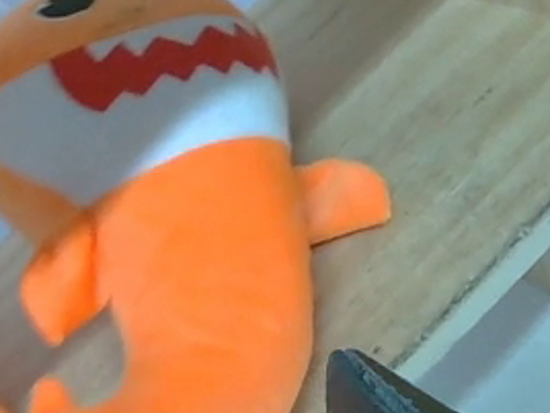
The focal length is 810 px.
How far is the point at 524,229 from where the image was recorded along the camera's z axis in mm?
256

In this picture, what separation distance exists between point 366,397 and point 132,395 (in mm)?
94

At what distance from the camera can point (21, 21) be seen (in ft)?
0.898

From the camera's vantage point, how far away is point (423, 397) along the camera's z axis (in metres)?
0.118

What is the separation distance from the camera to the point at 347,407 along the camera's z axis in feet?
0.442

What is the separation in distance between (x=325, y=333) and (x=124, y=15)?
0.123m

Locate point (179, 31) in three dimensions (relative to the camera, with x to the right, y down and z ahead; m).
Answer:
(-0.031, -0.056, 0.265)

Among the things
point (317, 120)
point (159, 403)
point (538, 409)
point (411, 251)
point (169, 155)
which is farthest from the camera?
point (538, 409)

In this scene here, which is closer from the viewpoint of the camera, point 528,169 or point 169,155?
point 169,155

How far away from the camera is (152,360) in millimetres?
212

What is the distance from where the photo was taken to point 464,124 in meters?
0.293

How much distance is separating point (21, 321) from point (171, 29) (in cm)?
13.7

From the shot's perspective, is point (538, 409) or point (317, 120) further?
point (538, 409)

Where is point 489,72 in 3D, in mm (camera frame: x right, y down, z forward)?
(74, -46, 304)

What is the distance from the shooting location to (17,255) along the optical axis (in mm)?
348

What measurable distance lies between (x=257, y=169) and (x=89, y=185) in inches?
2.07

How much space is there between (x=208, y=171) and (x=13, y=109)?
2.70 inches

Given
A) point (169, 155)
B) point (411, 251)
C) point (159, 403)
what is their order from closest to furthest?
point (159, 403) < point (169, 155) < point (411, 251)

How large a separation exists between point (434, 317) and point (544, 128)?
7.6cm

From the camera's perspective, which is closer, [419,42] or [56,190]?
[56,190]

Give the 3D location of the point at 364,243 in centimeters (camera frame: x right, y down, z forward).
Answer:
(2.9, 1.3, 27.6)

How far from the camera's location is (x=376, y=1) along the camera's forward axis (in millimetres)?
360

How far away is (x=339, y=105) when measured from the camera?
32.7cm
